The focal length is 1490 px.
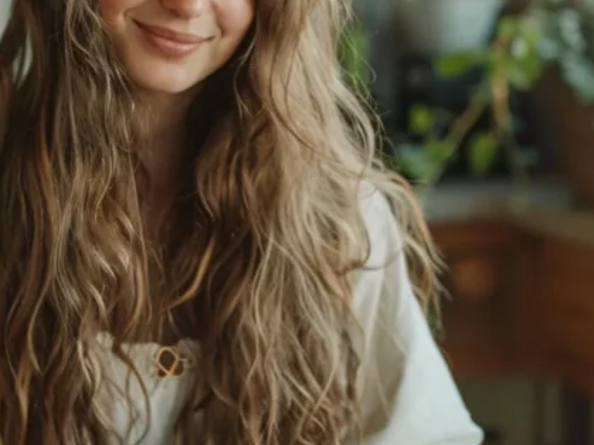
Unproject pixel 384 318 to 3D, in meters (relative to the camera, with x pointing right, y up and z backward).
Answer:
(0.09, -0.10, -1.51)

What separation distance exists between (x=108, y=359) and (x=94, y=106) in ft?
0.78

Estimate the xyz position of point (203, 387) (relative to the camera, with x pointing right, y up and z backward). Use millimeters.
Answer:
(-88, -156, -1415)

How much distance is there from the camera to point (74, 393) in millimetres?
1357

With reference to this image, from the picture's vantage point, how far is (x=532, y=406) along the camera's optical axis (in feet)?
11.5

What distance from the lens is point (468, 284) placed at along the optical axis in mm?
2903

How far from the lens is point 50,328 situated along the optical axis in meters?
1.39

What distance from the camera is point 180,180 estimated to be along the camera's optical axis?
1.53 m

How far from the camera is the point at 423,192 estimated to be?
2833 millimetres

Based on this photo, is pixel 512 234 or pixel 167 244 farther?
pixel 512 234

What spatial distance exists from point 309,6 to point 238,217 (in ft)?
0.71

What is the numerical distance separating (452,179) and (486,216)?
193 millimetres

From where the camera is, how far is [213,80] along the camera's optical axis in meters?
1.52

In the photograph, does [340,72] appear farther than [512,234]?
No

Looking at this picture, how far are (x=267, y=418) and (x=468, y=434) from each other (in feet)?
0.73

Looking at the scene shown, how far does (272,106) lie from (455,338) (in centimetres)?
157

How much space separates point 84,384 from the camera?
1363 mm

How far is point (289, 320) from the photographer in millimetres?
1451

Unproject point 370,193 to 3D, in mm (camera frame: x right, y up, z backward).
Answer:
(76, 30, -1558)

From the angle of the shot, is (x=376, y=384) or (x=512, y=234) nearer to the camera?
(x=376, y=384)

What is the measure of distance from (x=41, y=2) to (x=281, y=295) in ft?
1.19
